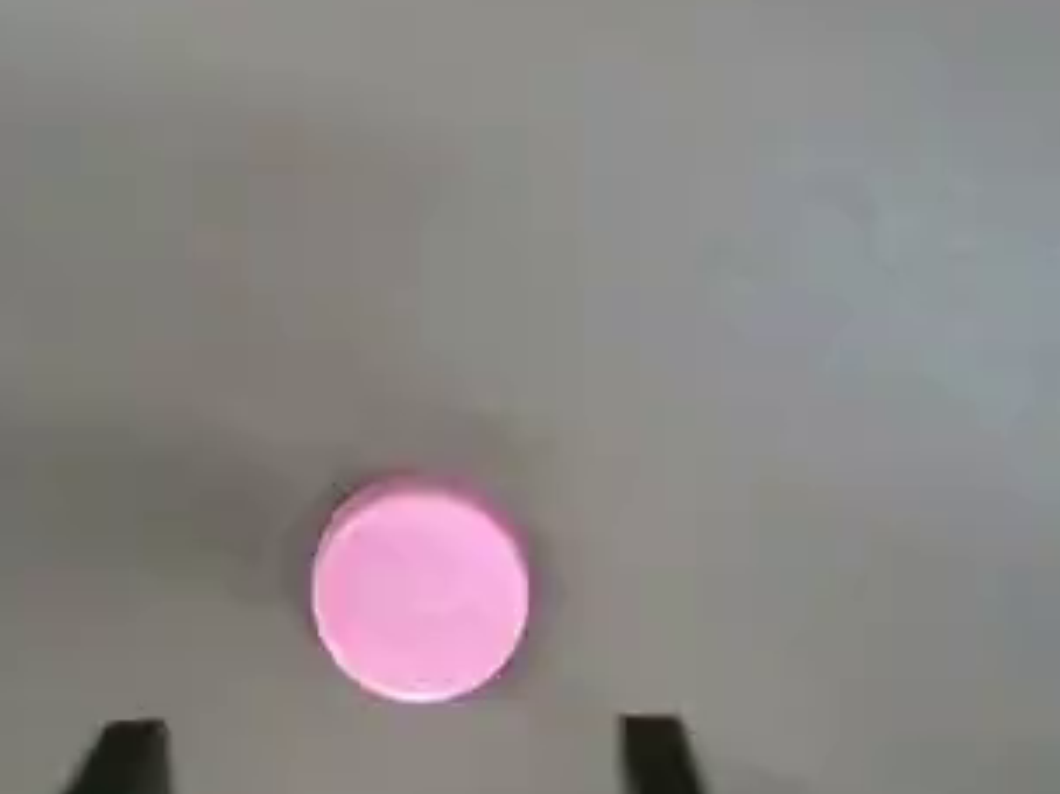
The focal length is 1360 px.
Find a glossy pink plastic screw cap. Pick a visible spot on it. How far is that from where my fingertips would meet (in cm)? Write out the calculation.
Where the fingertips would meet: pixel (403, 767), depth ≈ 15.6 cm
Glossy pink plastic screw cap: pixel (421, 568), depth ≈ 24.2 cm
Ahead = object depth − fingertip depth = 24.2 − 15.6 = 8.6 cm
Right of the fingertips ≈ -0.1 cm
Down from the fingertips ≈ -0.5 cm
Distance = √(ahead² + right² + down²) = √(8.6² + (-0.1)² + (-0.5)²) = 8.6 cm
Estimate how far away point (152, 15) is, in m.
0.247
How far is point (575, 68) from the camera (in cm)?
24.8
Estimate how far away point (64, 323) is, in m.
0.251
